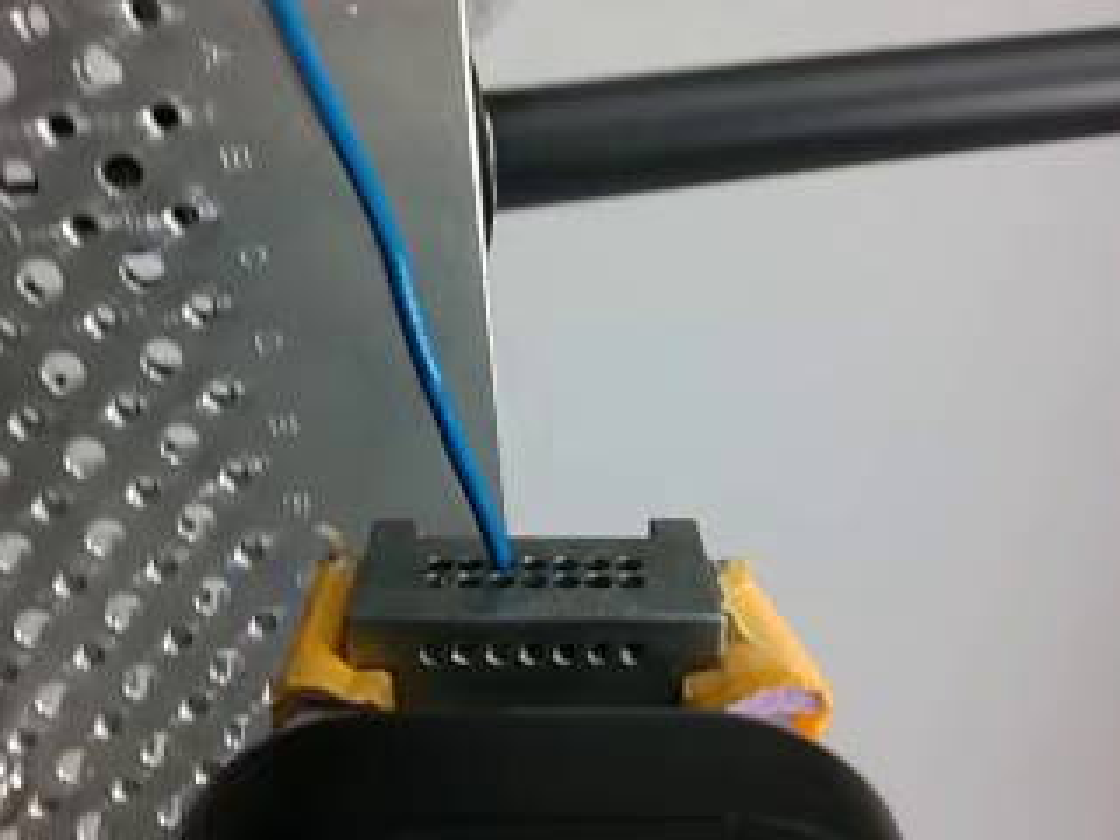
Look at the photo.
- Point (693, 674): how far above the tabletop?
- 13.9 centimeters.
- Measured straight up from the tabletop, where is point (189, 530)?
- 0.0 centimeters.
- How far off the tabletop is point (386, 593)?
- 12.5 centimeters.
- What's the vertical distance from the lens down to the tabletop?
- 23.1 centimeters.
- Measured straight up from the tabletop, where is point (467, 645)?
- 13.2 centimeters.
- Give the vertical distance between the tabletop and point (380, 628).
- 13.0 centimeters.
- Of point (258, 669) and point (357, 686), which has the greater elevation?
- Point (357, 686).
